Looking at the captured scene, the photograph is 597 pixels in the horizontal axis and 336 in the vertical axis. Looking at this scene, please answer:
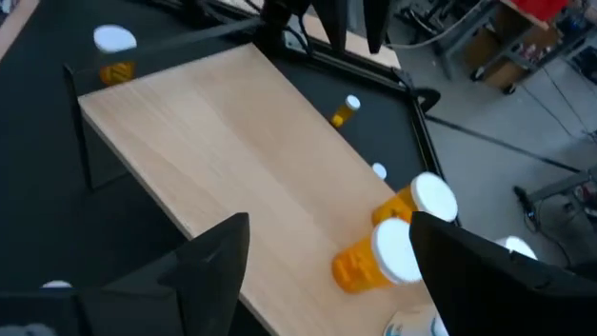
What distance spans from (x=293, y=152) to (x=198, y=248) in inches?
9.09

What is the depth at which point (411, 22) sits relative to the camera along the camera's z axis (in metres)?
3.072

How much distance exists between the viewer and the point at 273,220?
256 millimetres

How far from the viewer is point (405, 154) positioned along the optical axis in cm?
63.4

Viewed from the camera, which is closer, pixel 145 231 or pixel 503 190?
pixel 145 231

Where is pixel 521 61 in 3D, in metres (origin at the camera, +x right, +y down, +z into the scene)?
(2.195, -1.050, 3.019)

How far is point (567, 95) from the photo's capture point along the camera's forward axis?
421.1 centimetres

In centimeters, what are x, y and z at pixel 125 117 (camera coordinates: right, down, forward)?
(-13.7, -4.0, 24.3)

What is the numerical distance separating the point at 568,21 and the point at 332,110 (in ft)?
11.634

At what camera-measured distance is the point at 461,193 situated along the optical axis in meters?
2.136

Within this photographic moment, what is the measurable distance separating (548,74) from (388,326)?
5.474 metres

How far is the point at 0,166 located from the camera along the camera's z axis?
31.4 cm

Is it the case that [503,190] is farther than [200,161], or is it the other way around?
[503,190]

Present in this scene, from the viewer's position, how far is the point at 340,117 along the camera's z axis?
568 millimetres

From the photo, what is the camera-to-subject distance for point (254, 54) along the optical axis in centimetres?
35.1

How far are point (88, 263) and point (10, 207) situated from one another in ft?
0.302

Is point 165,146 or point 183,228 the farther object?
point 165,146

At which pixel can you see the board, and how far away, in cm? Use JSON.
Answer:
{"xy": [242, 160], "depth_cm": 27.2}
